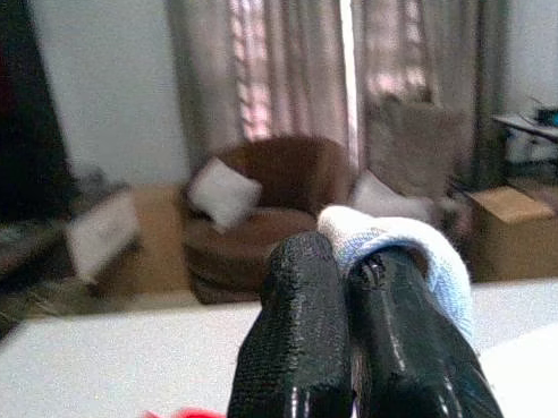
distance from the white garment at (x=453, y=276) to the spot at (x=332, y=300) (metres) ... 0.027
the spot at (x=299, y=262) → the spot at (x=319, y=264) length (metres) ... 0.003
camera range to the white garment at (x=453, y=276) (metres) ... 0.083
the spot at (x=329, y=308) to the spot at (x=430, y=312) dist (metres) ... 0.015
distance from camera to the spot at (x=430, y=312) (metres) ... 0.066
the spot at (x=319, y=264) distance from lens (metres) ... 0.079
